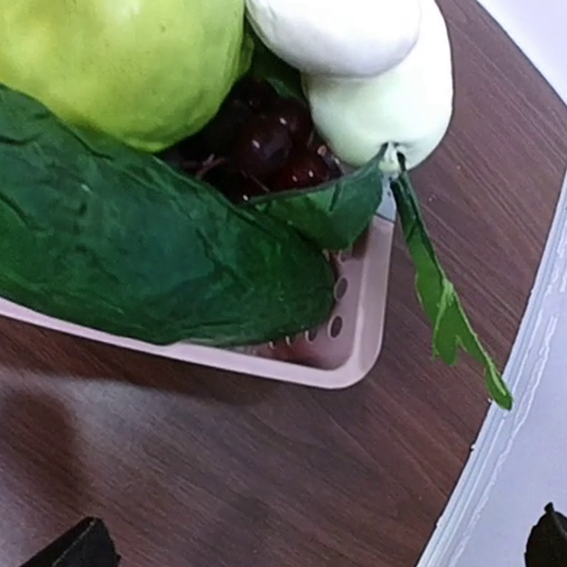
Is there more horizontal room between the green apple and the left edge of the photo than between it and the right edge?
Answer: no
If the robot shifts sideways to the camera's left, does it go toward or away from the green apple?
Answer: toward
